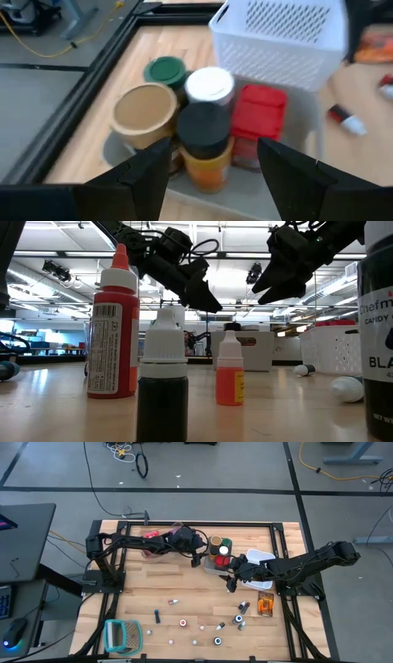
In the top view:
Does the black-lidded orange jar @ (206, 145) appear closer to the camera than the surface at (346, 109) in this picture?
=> yes
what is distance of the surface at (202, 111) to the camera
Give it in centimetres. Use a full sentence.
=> The z-distance from the camera to the surface at (202, 111) is 16.2 centimetres.
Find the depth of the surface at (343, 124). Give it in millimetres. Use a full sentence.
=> The surface at (343, 124) sits 262 millimetres from the camera.
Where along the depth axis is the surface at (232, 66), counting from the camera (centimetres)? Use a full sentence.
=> The surface at (232, 66) is at a depth of 33.6 centimetres.
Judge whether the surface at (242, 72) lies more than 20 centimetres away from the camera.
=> yes
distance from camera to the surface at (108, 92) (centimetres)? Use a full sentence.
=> The surface at (108, 92) is at a depth of 35.3 centimetres.
